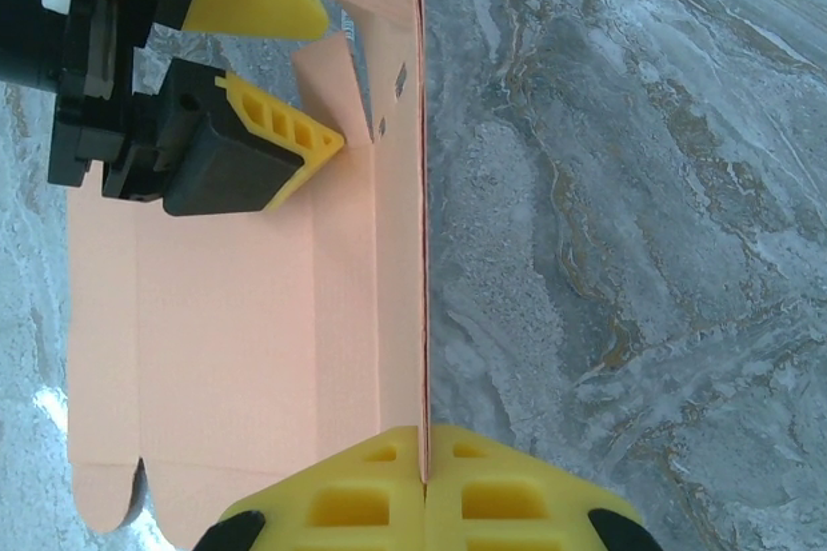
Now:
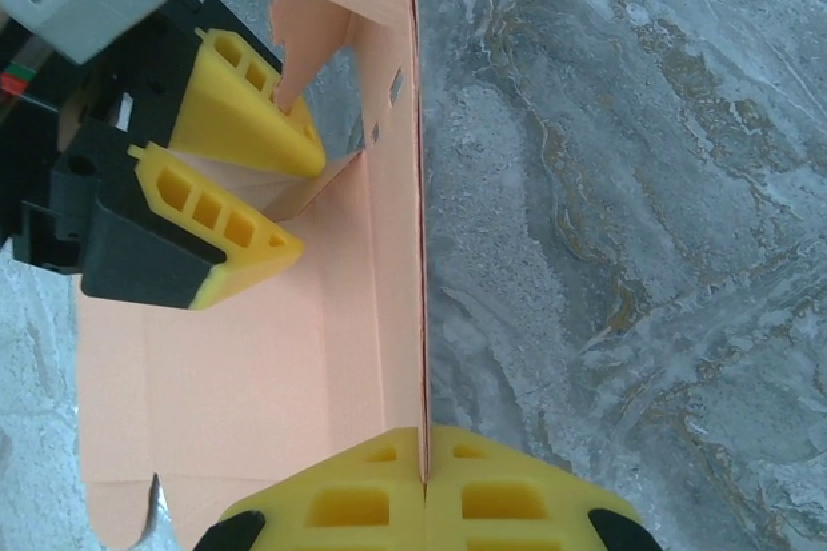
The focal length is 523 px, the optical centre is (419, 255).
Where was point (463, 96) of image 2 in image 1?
[481, 131]
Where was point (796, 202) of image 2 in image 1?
[783, 261]
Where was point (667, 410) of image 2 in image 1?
[653, 447]
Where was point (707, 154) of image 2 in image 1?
[704, 208]
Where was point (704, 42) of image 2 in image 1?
[708, 104]
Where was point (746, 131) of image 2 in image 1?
[741, 191]
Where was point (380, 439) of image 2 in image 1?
on the gripper
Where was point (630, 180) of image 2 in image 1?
[632, 226]
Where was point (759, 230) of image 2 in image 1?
[747, 284]
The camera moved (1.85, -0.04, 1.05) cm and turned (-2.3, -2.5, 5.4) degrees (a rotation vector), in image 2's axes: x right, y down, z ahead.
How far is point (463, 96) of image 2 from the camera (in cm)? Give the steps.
In image 1: (481, 131)
Lens distortion: small
With the camera's turn undone = (481, 131) rotated by (2.3, 2.5, -5.4) degrees = (492, 101)
Parallax in x = 492 - 463 = 29 px
Pixels from centre = 492 - 419 = 73 px
Depth = (focal length · move right - pixels from centre · move ahead) / parallax = (523 · 1.85 - 73 · 1.05) / 29 = (967.55 - 76.65) / 29 = 890.9 / 29 = 30.7 cm
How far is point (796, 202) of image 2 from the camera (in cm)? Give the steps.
In image 1: (783, 261)
Lens distortion: small
With the camera's turn undone = (783, 261) rotated by (2.3, 2.5, -5.4) degrees = (816, 203)
Parallax in x = 816 - 796 = 20 px
Pixels from centre = 816 - 419 = 397 px
Depth = (focal length · move right - pixels from centre · move ahead) / parallax = (523 · 1.85 - 397 · 1.05) / 20 = (967.55 - 416.85) / 20 = 550.7 / 20 = 27.5 cm
